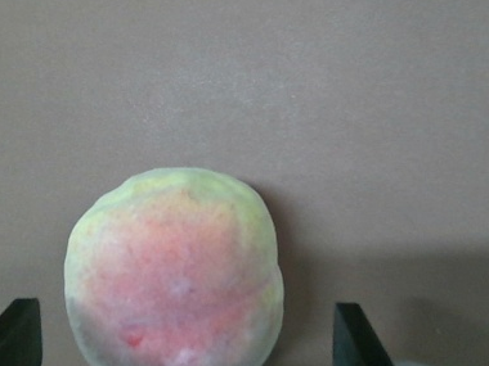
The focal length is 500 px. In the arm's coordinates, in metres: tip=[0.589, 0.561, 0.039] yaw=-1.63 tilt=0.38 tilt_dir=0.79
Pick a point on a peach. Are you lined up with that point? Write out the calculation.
Peach: at (175, 285)
Where the gripper would land: (191, 312)
Offset right in the image ≈ 0.004 m
Offset up in the image ≈ 0.013 m
Image right, in the arm's axes = (cos(yaw), sin(yaw)) = (cos(-1.63), sin(-1.63)) = (-0.059, -0.998)
Image up, in the arm's axes = (-sin(yaw), cos(yaw)) = (0.998, -0.059)
Move = offset right × image right + offset up × image up = 0.004 × (-0.059, -0.998) + 0.013 × (0.998, -0.059) = (0.013, -0.005) m
Goal = tip + move = (0.589, 0.561) + (0.013, -0.005) = (0.602, 0.556) m
Length of the move = √(0.013² + (-0.005)²) = 0.014 m
Lined up (within 0.02 m)? 0.014 < 0.02, so yes
